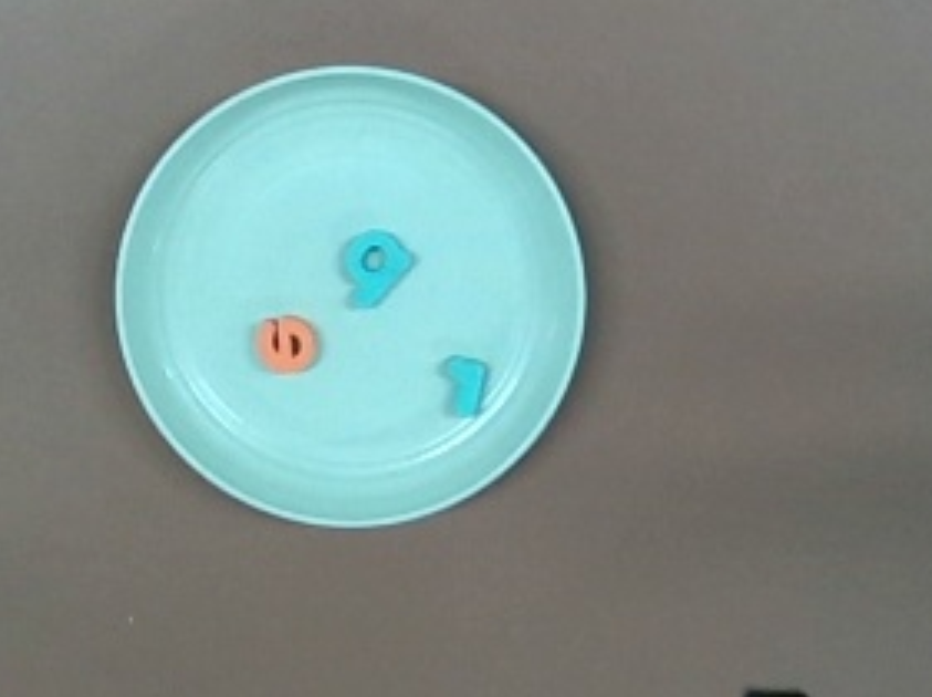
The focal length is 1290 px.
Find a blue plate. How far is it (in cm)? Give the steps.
Position in the image: (359, 204)
Edge pixels: (117, 297), (585, 297)
Size in pixels = 585 - 117 = 468 px
Actual size: about 19.8 cm
Depth = focal length * actual size / size in pixels = 1290 * 19.8 / 468 = 54.6 cm
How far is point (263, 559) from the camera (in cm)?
58.6
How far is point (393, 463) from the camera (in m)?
0.570
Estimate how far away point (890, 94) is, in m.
0.560
